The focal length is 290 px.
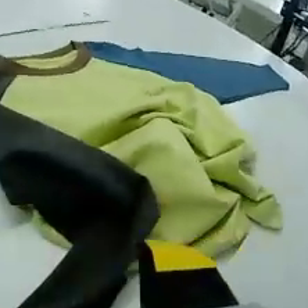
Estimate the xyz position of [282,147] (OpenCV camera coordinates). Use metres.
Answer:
(0.189, -0.004, 0.397)

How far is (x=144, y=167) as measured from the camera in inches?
9.33

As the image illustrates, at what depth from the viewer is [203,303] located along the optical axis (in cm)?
8.2

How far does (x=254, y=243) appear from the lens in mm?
258

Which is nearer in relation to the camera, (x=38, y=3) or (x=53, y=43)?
(x=53, y=43)

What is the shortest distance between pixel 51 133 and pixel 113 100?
11.5cm

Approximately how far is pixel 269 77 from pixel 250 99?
152 mm

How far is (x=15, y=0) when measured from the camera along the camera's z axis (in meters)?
0.489

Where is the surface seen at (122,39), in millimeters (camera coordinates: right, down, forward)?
(-46, -195, 476)

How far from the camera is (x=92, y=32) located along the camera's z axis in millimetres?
461

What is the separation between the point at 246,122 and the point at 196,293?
352 millimetres

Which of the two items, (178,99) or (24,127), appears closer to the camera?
(24,127)

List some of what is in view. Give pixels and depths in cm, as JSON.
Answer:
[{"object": "single thin pale strip", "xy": [32, 28], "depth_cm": 40.7}]

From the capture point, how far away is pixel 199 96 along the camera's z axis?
0.344 metres

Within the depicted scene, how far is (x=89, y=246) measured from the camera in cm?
18.6

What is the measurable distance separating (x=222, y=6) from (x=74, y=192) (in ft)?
10.156

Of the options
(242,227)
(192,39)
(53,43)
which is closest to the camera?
(242,227)

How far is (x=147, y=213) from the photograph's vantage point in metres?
0.201
